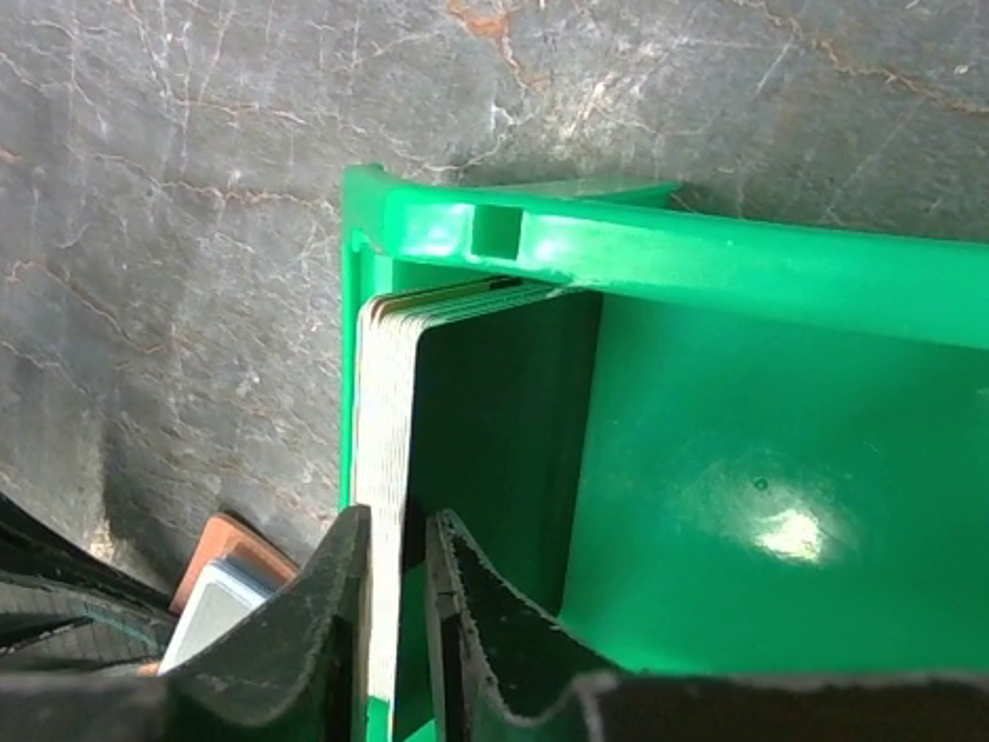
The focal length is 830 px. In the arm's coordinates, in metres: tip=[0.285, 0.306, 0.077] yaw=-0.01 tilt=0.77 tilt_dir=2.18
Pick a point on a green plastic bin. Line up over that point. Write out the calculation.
Green plastic bin: pixel (829, 477)
Going straight down, the gripper lands at: (525, 434)
Offset right in the picture ≈ 0.068 m
Offset up in the picture ≈ 0.001 m
Picture right, in the arm's axes = (cos(yaw), sin(yaw)) = (cos(-0.01), sin(-0.01)) = (1.000, -0.010)
Picture up, in the arm's axes = (-sin(yaw), cos(yaw)) = (0.010, 1.000)
Move = offset right × picture right + offset up × picture up = 0.068 × (1.000, -0.010) + 0.001 × (0.010, 1.000) = (0.068, 0.000) m
Target = tip + move = (0.285, 0.306) + (0.068, 0.000) = (0.353, 0.306) m
Length of the move = √(0.068² + 0.000²) = 0.068 m
Already lined up (within 0.02 m)? 0.068 ≥ 0.02, so no
